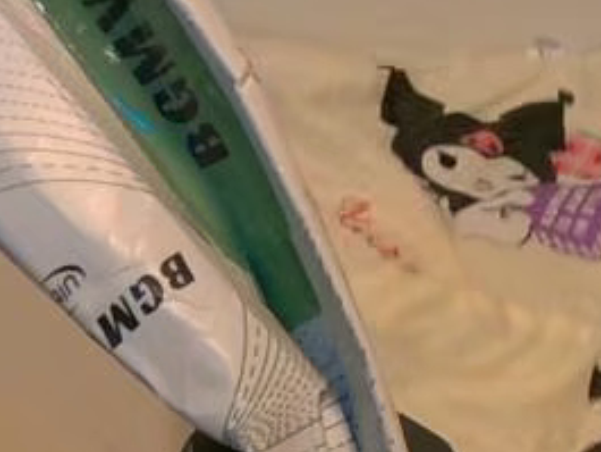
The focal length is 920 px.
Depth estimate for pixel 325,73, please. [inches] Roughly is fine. About 36 in
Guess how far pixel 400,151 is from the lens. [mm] About 849 mm
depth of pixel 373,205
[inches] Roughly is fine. About 30 in
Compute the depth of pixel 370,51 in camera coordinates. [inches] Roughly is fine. About 38 in
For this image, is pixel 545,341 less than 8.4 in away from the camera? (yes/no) No
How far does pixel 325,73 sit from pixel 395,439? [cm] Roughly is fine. About 84 cm
